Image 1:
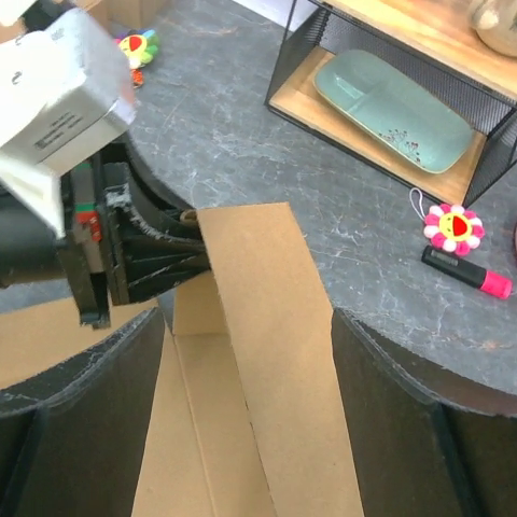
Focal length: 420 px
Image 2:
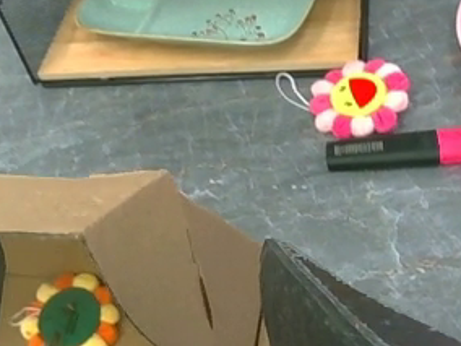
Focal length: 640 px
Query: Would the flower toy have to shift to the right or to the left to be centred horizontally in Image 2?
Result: right
